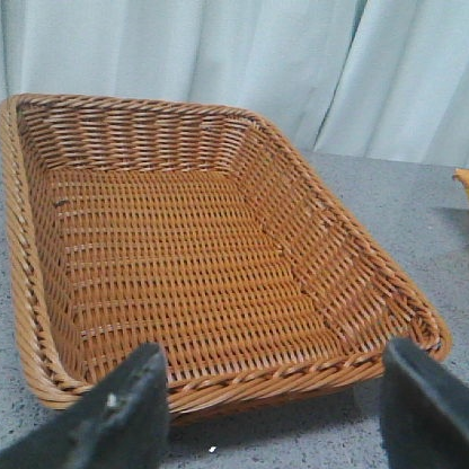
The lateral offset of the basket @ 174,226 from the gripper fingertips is 76 mm left.
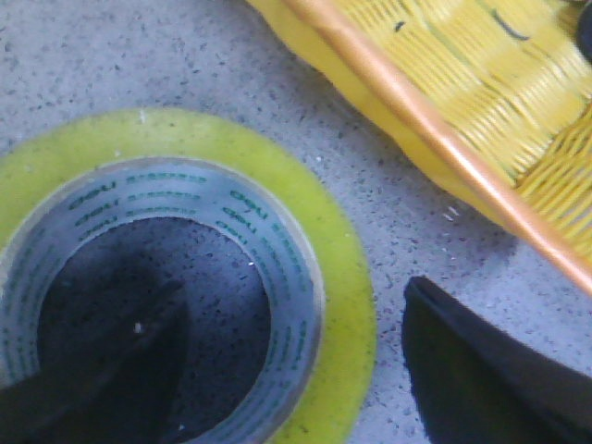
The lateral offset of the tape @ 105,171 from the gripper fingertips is 51 mm left.
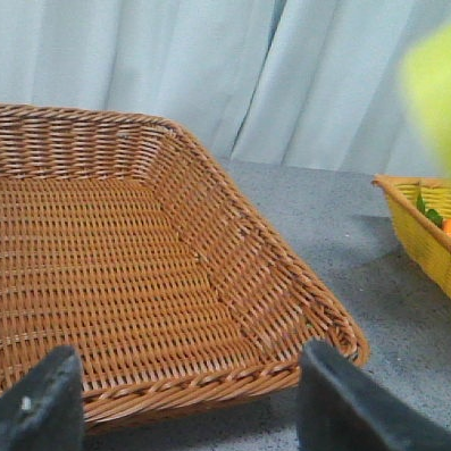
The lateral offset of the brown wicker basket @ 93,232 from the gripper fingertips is 73 mm left.
